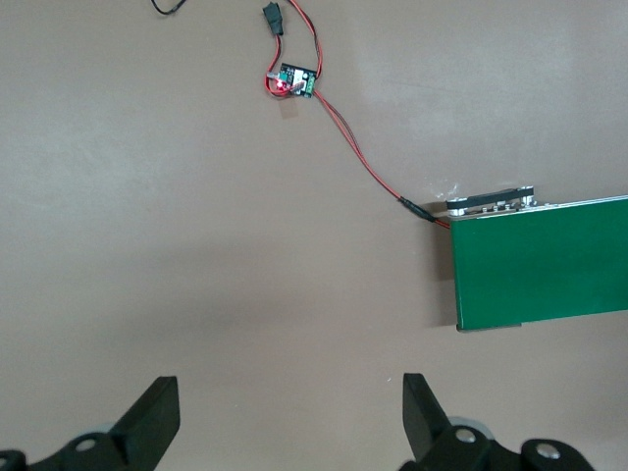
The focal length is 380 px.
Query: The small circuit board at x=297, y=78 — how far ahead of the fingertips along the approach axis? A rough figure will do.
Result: Around 37 cm to go.
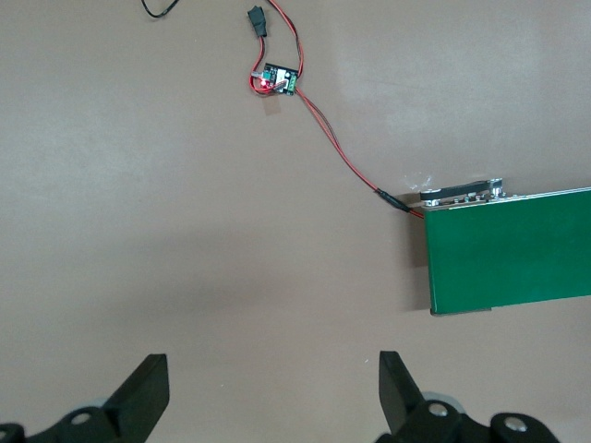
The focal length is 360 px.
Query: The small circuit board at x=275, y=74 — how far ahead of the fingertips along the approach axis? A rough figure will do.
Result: Around 37 cm to go.
